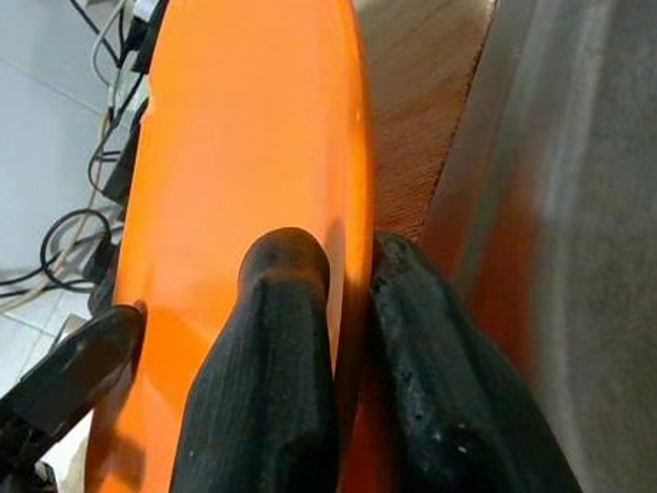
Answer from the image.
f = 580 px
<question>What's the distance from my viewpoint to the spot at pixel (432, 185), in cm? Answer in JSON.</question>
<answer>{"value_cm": 15.3}</answer>
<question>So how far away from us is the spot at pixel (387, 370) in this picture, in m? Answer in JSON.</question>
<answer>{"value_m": 0.071}</answer>
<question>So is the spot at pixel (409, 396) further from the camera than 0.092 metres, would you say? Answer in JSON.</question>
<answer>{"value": false}</answer>
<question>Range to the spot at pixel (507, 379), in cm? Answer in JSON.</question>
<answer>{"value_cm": 6.9}</answer>
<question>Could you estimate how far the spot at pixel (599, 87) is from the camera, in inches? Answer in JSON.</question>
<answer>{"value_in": 5.1}</answer>
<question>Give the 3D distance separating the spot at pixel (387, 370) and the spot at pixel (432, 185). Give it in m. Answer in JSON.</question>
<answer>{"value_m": 0.090}</answer>
